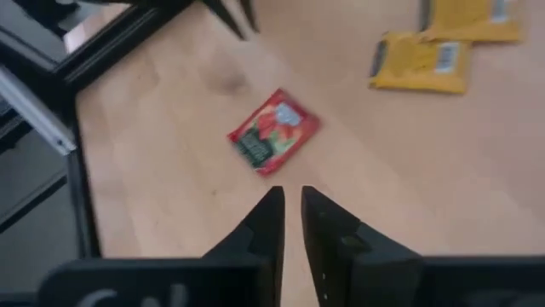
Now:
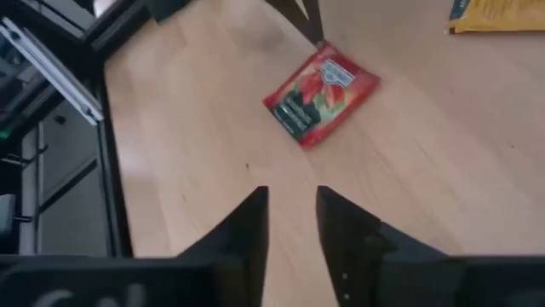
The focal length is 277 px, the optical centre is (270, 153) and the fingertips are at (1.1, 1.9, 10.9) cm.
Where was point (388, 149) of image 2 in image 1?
[327, 177]
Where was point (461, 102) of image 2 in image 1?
[379, 141]
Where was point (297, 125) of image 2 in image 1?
[256, 157]
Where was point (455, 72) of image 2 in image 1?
[374, 118]
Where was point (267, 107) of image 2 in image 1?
[231, 141]
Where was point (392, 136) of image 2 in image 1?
[330, 167]
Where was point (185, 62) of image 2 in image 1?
[157, 98]
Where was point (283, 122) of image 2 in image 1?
[244, 154]
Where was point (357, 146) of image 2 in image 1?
[303, 175]
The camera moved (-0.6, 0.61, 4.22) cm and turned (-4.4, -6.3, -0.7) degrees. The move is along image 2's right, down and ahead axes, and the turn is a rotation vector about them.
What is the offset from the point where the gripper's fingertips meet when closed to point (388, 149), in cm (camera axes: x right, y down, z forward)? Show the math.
In image 1: (327, 177)
Lens distortion: small
Without the rotation = (327, 177) rotated by (4.4, 6.3, 0.7) degrees = (359, 157)
Disparity in x = 359 - 388 = -29 px
Pixels from centre = 359 - 270 = 89 px
Depth = (focal length * move right - pixels from centre * move ahead) / disparity = (277 * (-0.6) - 89 * 4.22) / (-29) = (-166.2 - 375.58) / (-29) = -541.78 / (-29) = 18.7 cm
Right of the camera = (x - centre x) * depth / focal length = (388 - 270) * 18.7 / 277 = 8.0 cm
Down from the camera = (y - centre y) * depth / focal length = (149 - 153) * 18.7 / 277 = -0.3 cm
Offset = (right, down, depth) - fingertips = (8.0, -0.3, 18.7) - (1.1, 1.9, 10.9) = (6.9, -2.2, 7.8) cm
Is that point where the fingertips would close? no
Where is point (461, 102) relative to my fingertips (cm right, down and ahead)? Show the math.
In image 1: (379, 141)
Lens distortion: small
Without the rotation = (379, 141) rotated by (4.4, 6.3, 0.7) degrees = (417, 120)
Disparity in x = 417 - 461 = -44 px
Pixels from centre = 417 - 270 = 147 px
Depth = (focal length * move right - pixels from centre * move ahead) / disparity = (277 * (-0.6) - 147 * 4.22) / (-44) = (-166.2 - 620.34) / (-44) = -786.54 / (-44) = 17.9 cm
Right of the camera ≈ 12.5 cm
Down from the camera ≈ -3.3 cm
Offset = (right, down, depth) - fingertips = (12.5, -3.3, 17.9) - (1.1, 1.9, 10.9) = (11.4, -5.2, 7.0) cm
Is that point where the fingertips would close? no
